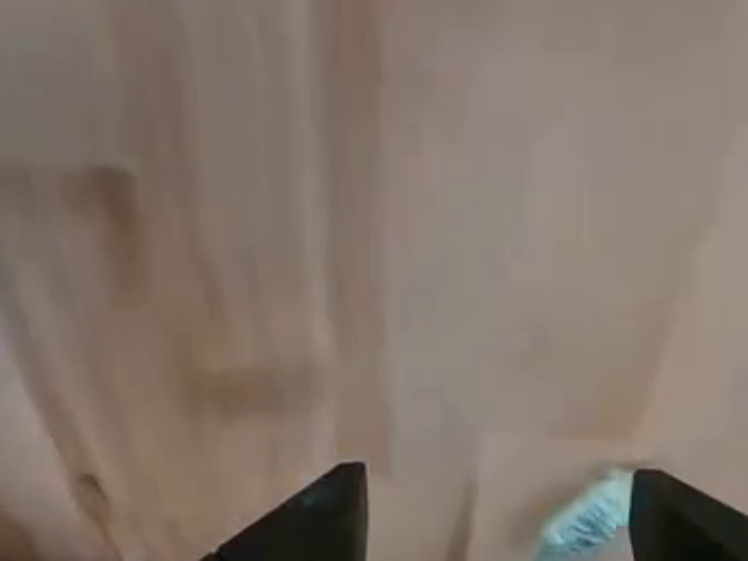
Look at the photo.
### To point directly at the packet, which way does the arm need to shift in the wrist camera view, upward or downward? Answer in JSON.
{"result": "down"}

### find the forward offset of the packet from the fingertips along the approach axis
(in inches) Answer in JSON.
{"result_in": 4.5}

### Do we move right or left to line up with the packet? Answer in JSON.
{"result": "right"}

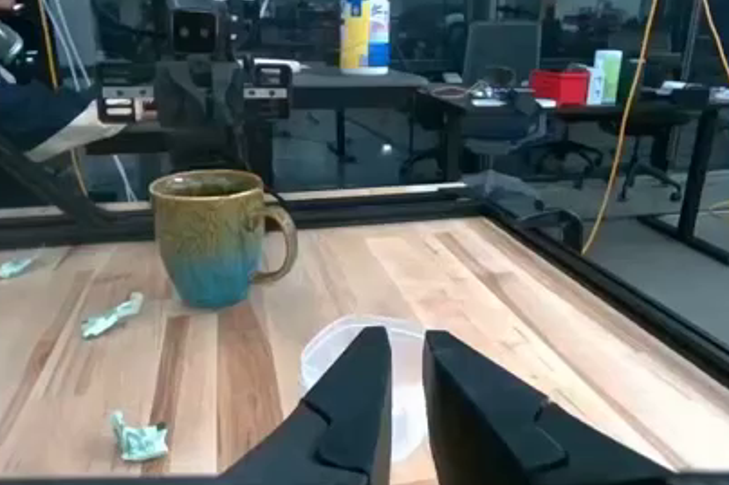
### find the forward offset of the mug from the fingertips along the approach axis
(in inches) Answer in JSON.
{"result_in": 14.9}

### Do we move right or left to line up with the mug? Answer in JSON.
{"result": "left"}

